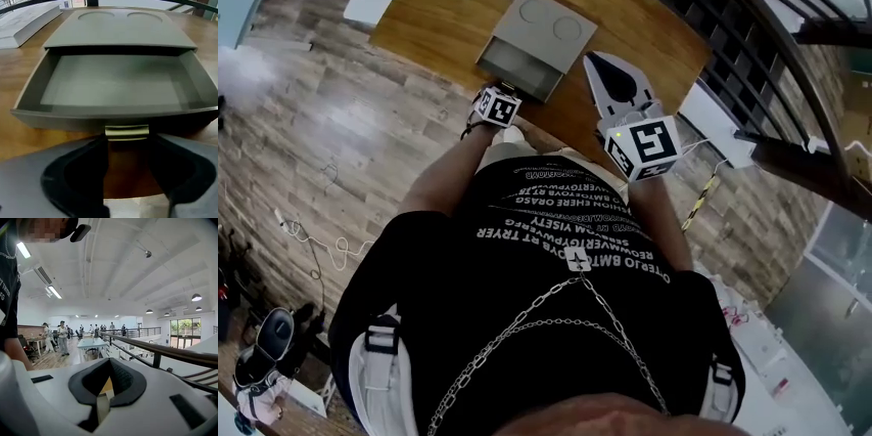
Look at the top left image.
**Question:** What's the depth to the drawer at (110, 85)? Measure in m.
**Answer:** 0.132 m

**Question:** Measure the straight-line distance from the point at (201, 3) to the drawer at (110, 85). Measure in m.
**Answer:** 0.774 m

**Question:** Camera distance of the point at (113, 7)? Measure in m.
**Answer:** 0.391 m

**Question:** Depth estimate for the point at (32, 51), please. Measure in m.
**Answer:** 0.227 m

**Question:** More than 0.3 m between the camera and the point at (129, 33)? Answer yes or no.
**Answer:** no

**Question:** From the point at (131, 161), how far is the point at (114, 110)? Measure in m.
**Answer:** 0.056 m

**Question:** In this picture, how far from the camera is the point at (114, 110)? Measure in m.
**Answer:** 0.123 m

